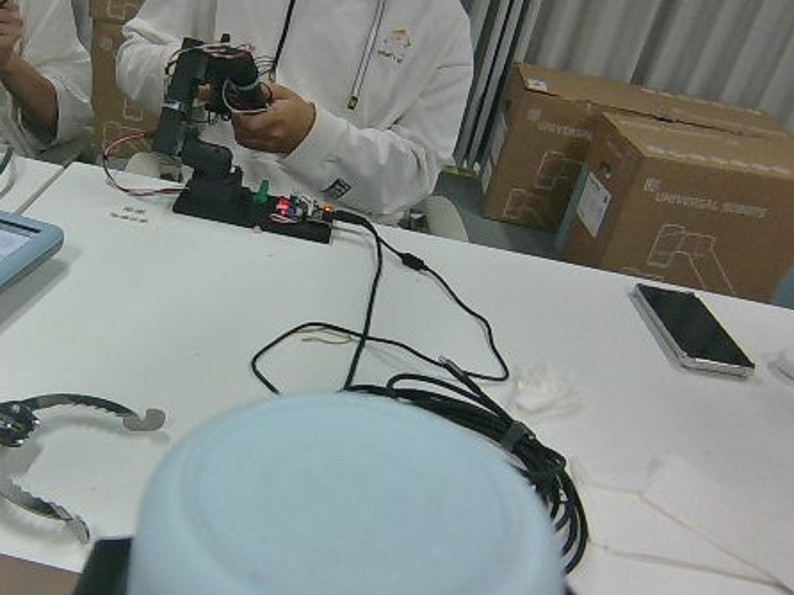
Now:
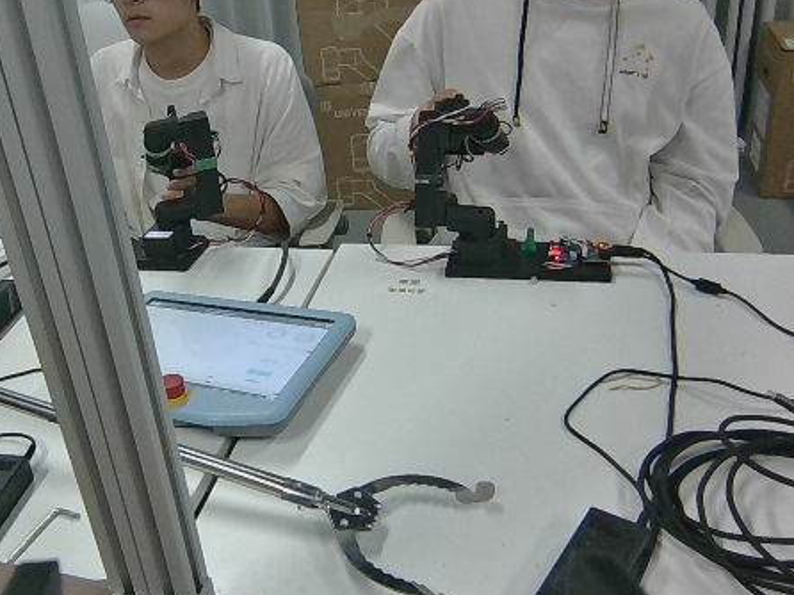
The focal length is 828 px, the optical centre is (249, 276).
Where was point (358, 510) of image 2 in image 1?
[11, 424]
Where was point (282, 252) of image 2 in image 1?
[4, 156]
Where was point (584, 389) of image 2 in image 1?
[278, 336]
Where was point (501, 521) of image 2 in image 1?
[163, 451]
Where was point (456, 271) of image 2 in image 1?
[184, 208]
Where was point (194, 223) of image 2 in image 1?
out of view
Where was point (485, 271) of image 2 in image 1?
[212, 213]
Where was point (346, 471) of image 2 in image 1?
[12, 384]
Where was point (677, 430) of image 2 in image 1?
[354, 383]
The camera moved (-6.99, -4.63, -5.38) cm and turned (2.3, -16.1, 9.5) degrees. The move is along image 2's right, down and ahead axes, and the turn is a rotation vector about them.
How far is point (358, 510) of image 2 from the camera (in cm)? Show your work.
In image 1: (11, 424)
Lens distortion: small
Corrected for the turn = (11, 424) rotated by (-2.3, 16.1, -9.5) degrees = (277, 470)
Parallax in x = 277 - 358 = -81 px
Pixels from centre = 277 - 249 = 28 px
Depth = (focal length · move right - pixels from centre · move ahead) / parallax = (828 · (-6.99) - 28 · (-5.38)) / (-81) = (-5787.72 - (-150.64)) / (-81) = -5637.08 / (-81) = 69.6 cm
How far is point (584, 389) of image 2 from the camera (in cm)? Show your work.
In image 1: (278, 336)
Lens distortion: small
Corrected for the turn = (278, 336) rotated by (-2.3, 16.1, -9.5) degrees = (532, 348)
Parallax in x = 532 - 584 = -52 px
Pixels from centre = 532 - 249 = 283 px
Depth = (focal length · move right - pixels from centre · move ahead) / parallax = (828 · (-6.99) - 283 · (-5.38)) / (-52) = (-5787.72 - (-1522.54)) / (-52) = -4265.18 / (-52) = 82.0 cm
